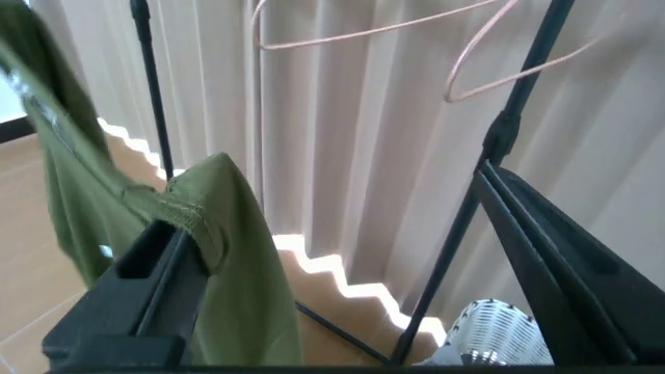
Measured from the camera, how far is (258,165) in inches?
42.77

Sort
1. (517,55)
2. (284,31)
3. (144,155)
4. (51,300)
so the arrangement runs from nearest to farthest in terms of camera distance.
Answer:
(517,55), (284,31), (51,300), (144,155)

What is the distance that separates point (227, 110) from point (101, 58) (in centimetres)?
57.6

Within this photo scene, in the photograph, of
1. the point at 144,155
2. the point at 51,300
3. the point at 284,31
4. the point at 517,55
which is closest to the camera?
the point at 517,55

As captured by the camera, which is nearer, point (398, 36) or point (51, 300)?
point (398, 36)

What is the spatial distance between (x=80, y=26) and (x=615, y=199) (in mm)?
1586

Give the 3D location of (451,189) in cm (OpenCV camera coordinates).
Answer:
(28.2, 0.0, 80.0)

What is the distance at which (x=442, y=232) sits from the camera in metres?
0.884

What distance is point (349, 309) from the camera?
103.8 centimetres

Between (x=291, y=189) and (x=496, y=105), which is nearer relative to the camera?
(x=496, y=105)

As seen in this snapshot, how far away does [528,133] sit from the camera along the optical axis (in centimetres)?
65.1

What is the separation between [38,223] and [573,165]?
5.361ft

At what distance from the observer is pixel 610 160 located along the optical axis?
2.017ft

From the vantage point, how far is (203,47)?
906 mm

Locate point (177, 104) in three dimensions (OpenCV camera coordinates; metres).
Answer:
(-0.496, -0.275, 1.082)

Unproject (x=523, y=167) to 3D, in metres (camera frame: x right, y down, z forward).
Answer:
(0.393, -0.045, 0.692)

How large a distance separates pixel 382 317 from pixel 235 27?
0.901 m

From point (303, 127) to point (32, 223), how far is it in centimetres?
108.4

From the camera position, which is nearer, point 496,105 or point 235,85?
point 496,105

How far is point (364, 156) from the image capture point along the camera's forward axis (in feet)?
2.868

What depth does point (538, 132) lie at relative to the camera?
64.2cm

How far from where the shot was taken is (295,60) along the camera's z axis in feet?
2.660

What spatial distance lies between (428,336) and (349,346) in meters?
0.235
